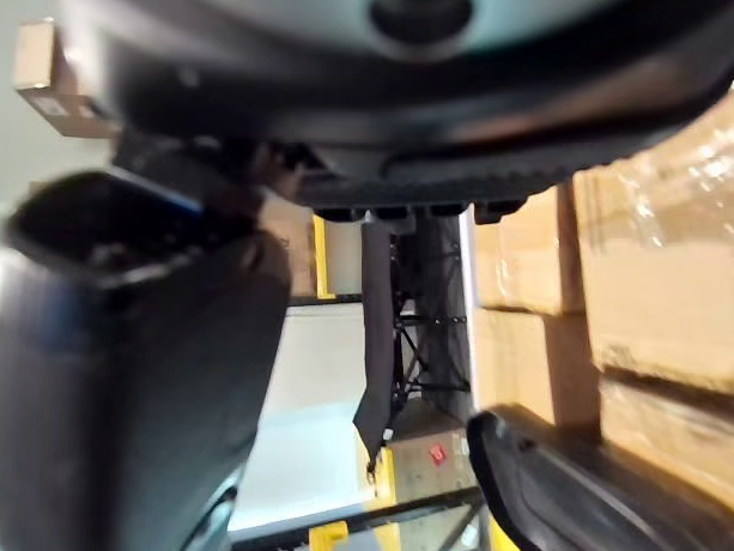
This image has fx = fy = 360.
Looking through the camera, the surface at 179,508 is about 62 mm away.
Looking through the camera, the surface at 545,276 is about 305 mm away.
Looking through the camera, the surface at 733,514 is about 177 mm away.
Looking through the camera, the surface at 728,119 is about 178 mm away.
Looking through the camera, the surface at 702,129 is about 191 mm away.
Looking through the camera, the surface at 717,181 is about 185 mm away.
